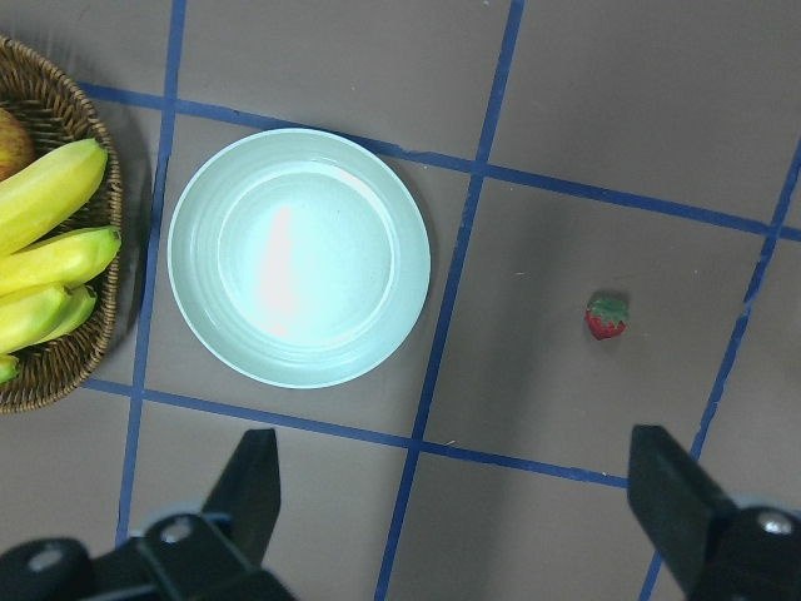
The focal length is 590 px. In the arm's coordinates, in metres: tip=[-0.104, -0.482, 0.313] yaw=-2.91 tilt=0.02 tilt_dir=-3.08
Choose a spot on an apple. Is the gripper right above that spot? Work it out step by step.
Apple: at (18, 155)
Where the gripper would land: (425, 269)
Error right in the image ~ -0.276 m
Error up in the image ~ 0.088 m
Image right, in the arm's axes = (cos(yaw), sin(yaw)) = (cos(-2.91), sin(-2.91)) = (-0.973, -0.230)
Image up, in the arm's axes = (-sin(yaw), cos(yaw)) = (0.230, -0.973)
Move = error right * image right + error up * image up = -0.276 * (-0.973, -0.230) + 0.088 * (0.230, -0.973) = (0.289, -0.022) m
Goal = tip + move = (-0.104, -0.482) + (0.289, -0.022) = (0.185, -0.504) m
Length of the move = sqrt(0.289**2 + (-0.022)**2) = 0.290 m
Lined up (within 0.02 m)? 0.290 >= 0.02, so no
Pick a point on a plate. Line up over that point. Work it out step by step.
Plate: at (298, 256)
Where the gripper would land: (425, 269)
Error right in the image ~ -0.097 m
Error up in the image ~ 0.010 m
Image right, in the arm's axes = (cos(yaw), sin(yaw)) = (cos(-2.91), sin(-2.91)) = (-0.973, -0.230)
Image up, in the arm's axes = (-sin(yaw), cos(yaw)) = (0.230, -0.973)
Move = error right * image right + error up * image up = -0.097 * (-0.973, -0.230) + 0.010 * (0.230, -0.973) = (0.097, 0.013) m
Goal = tip + move = (-0.104, -0.482) + (0.097, 0.013) = (-0.007, -0.469) m
Length of the move = sqrt(0.097**2 + 0.013**2) = 0.098 m
Lined up before moving (within 0.02 m)? 0.098 >= 0.02, so no
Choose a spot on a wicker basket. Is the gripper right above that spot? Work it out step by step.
Wicker basket: at (38, 93)
Where the gripper would land: (425, 269)
Error right in the image ~ -0.278 m
Error up in the image ~ 0.133 m
Image right, in the arm's axes = (cos(yaw), sin(yaw)) = (cos(-2.91), sin(-2.91)) = (-0.973, -0.230)
Image up, in the arm's axes = (-sin(yaw), cos(yaw)) = (0.230, -0.973)
Move = error right * image right + error up * image up = -0.278 * (-0.973, -0.230) + 0.133 * (0.230, -0.973) = (0.301, -0.065) m
Goal = tip + move = (-0.104, -0.482) + (0.301, -0.065) = (0.197, -0.547) m
Length of the move = sqrt(0.301**2 + (-0.065)**2) = 0.308 m
Lined up (within 0.02 m)? 0.308 >= 0.02, so no
